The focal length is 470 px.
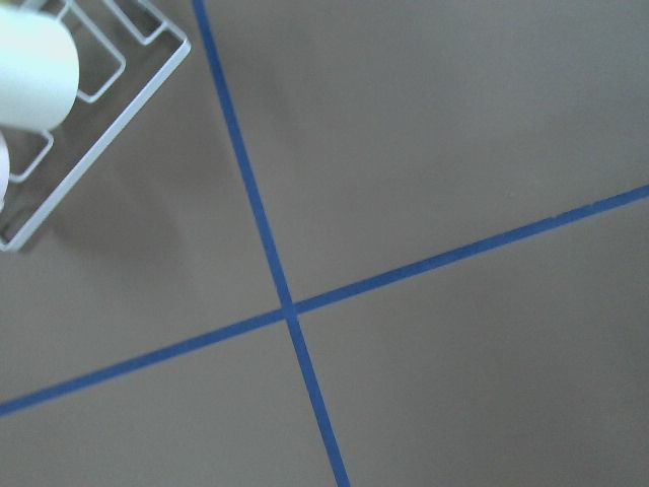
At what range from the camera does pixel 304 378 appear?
0.384 m

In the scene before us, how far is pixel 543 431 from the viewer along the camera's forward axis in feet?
1.243

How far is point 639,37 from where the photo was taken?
0.406 meters

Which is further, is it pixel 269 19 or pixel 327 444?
pixel 269 19

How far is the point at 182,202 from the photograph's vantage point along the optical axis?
1.305 feet

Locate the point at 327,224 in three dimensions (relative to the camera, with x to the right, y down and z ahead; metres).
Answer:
(0.002, -0.018, 0.395)

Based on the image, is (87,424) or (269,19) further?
(269,19)

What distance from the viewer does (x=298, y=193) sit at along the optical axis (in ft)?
1.304

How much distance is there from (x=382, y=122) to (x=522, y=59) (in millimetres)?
133

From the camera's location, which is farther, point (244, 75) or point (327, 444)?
point (244, 75)

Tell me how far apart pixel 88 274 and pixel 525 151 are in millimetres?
381

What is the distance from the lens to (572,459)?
0.377m

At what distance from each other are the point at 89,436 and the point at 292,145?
0.291 m

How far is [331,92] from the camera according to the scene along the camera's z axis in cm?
40.5

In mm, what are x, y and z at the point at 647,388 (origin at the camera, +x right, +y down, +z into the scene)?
(262, 115, 380)

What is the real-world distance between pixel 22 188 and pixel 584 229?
47.4 cm

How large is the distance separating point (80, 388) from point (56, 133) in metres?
0.216

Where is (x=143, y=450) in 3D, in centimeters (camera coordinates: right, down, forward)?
(-14.7, 16.6, 38.1)

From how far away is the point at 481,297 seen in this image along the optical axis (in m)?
0.388

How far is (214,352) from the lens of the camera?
38.7 cm

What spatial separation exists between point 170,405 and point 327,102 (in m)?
0.283
